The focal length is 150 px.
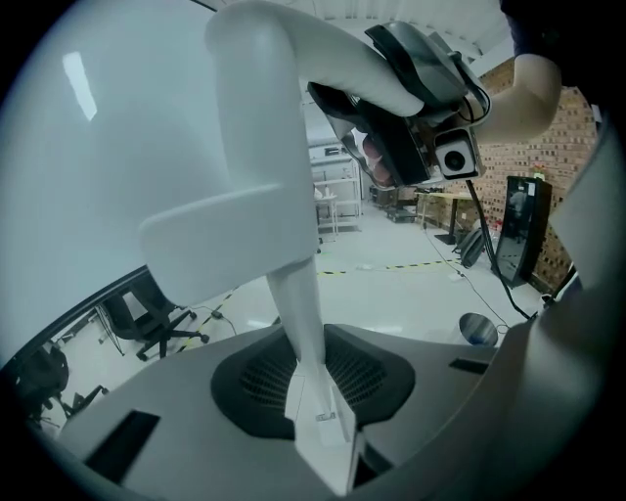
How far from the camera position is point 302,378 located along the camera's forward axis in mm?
662

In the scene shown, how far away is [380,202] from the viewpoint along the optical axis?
4.634 m

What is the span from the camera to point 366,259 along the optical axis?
1793mm

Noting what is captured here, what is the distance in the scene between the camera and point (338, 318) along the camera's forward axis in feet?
3.425

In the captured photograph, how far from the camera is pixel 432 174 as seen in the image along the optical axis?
116 mm

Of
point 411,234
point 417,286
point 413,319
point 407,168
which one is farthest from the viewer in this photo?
point 411,234

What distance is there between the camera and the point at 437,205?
2.468 metres

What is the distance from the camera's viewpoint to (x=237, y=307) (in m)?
1.263

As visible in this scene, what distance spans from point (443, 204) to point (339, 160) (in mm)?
2270

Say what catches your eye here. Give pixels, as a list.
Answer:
- container [478, 329]

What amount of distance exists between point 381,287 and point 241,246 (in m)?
1.478

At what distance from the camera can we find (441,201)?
7.634 ft

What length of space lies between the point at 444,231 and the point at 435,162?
3356mm

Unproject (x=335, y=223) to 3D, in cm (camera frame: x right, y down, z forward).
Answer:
(52.9, -42.4, 278.0)

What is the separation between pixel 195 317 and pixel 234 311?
0.411 meters

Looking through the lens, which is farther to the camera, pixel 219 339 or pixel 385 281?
pixel 385 281

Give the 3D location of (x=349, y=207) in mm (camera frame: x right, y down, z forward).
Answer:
(1215, -1112, 4185)

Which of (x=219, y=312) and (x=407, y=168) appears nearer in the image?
(x=407, y=168)
